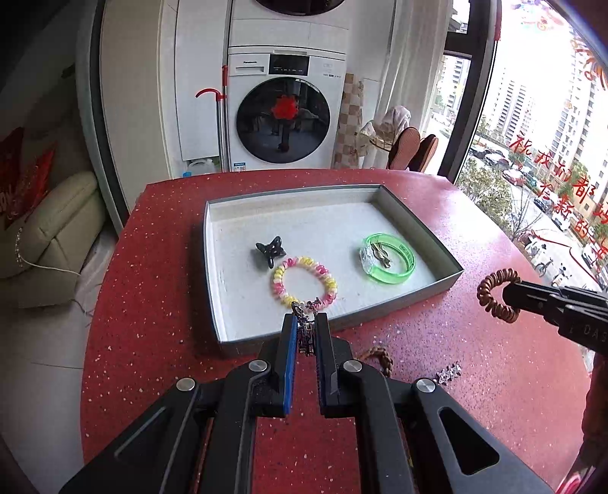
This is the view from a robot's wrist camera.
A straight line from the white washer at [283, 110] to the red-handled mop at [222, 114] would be 34.6 cm long.
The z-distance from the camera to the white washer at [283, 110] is 101.3 cm.
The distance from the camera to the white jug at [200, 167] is 112.8 cm.
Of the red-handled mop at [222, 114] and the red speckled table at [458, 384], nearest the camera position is the red speckled table.
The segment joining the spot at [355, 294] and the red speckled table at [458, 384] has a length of 15.8 cm.
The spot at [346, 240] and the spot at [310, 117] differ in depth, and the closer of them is the spot at [346, 240].
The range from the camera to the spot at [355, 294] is 25.4 cm.
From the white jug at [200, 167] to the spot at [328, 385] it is 133.1 cm.
